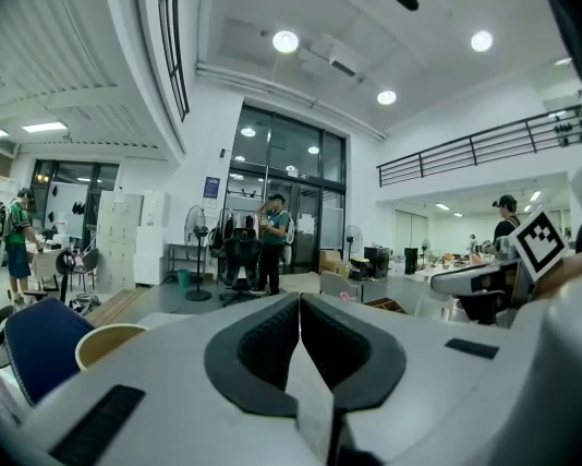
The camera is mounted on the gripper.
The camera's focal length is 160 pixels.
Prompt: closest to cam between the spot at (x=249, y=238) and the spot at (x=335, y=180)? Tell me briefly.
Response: It's the spot at (x=249, y=238).

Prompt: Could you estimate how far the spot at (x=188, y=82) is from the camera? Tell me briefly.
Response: I'd say 2.40 m.

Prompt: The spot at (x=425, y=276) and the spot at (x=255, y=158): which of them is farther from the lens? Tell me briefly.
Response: It's the spot at (x=255, y=158).

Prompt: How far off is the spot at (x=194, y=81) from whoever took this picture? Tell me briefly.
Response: It's roughly 2.72 m from the lens.

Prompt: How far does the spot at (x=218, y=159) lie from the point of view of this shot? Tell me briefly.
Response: The depth is 3.26 m.

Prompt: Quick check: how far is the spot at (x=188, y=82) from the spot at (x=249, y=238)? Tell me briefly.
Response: About 3.76 m apart.

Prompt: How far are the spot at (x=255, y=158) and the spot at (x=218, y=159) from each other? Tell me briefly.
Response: They're about 1.00 m apart.

